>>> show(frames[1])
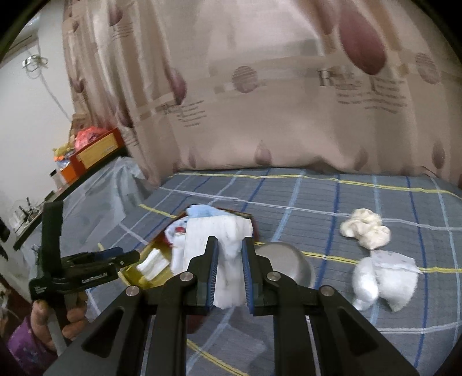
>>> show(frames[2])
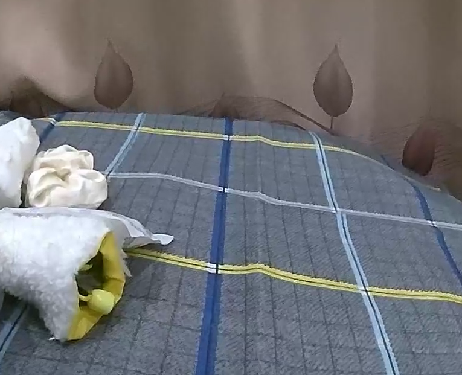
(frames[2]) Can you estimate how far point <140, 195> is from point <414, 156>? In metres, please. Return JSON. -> {"answer_m": 0.401}
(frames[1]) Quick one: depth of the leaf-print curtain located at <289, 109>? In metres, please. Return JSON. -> {"answer_m": 0.389}
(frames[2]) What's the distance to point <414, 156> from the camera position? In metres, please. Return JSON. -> {"answer_m": 0.502}
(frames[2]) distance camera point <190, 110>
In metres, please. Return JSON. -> {"answer_m": 0.456}
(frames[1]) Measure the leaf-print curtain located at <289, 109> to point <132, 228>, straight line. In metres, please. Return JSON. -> {"answer_m": 0.559}
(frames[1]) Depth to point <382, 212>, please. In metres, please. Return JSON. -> {"answer_m": 0.266}
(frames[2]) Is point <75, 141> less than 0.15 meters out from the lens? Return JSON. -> {"answer": false}
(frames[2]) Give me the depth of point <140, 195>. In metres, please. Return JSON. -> {"answer_m": 0.294}
